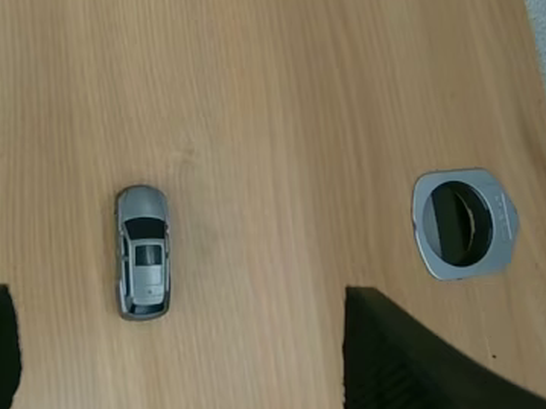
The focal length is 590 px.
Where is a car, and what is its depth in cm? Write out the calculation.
Position in the image: (140, 206)
Endpoints: (141, 186), (144, 319)
Apparent size = √((144 − 141)² + (319 − 186)²) = 133 px
Physical size ≈ 6.7 cm
Depth = focal length × physical size / apparent size = 590 × 6.7 / 133 = 29.7 cm
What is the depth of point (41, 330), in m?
0.29
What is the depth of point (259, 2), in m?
0.36
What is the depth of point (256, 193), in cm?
34.0
